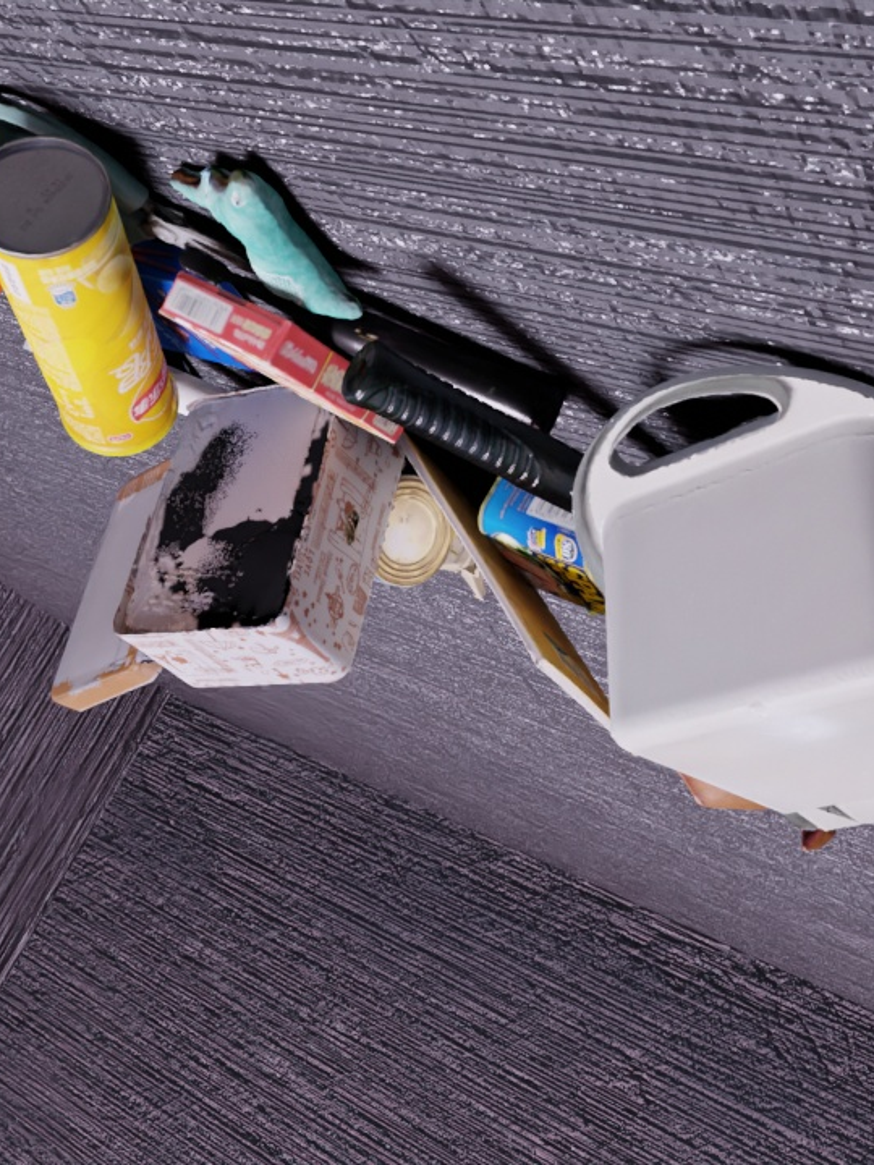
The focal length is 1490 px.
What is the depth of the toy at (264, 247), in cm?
71.3
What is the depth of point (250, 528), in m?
0.899
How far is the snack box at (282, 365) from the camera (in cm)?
80.0
